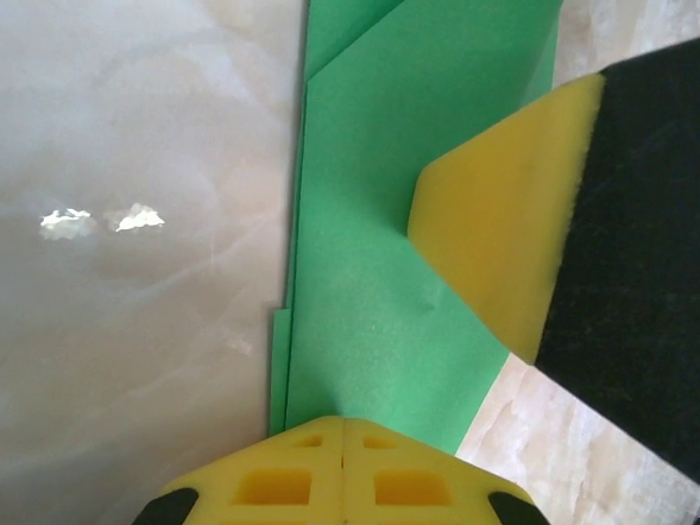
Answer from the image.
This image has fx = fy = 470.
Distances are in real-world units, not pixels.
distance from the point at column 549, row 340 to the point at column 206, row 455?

2.2 inches

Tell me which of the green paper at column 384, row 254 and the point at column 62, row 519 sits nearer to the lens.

the point at column 62, row 519

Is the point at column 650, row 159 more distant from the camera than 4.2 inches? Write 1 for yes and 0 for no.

0

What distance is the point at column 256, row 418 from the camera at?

3.2 inches

